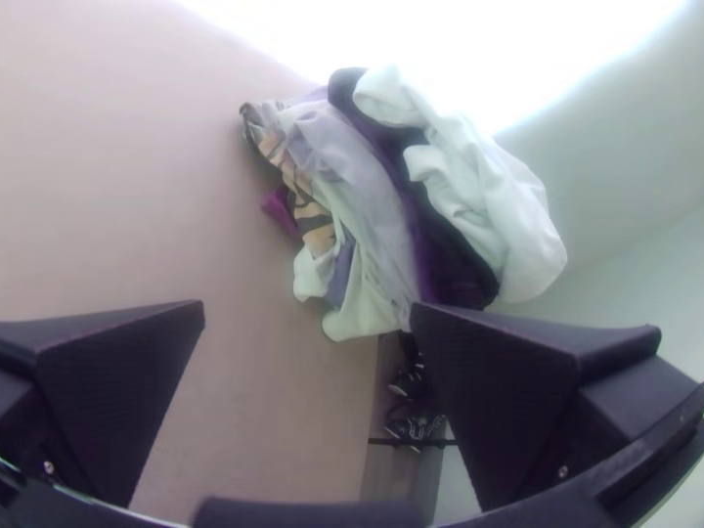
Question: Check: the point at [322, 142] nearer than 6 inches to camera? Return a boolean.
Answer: false

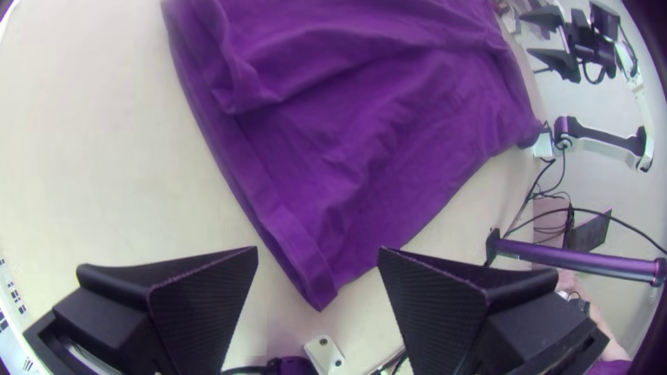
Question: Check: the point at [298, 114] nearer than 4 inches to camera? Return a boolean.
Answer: false

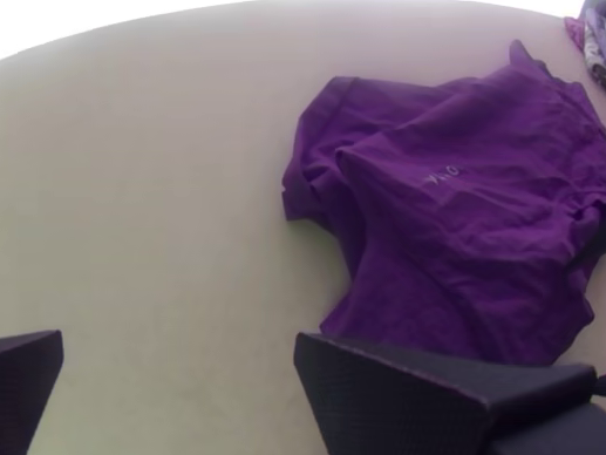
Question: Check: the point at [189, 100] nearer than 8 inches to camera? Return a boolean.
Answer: false

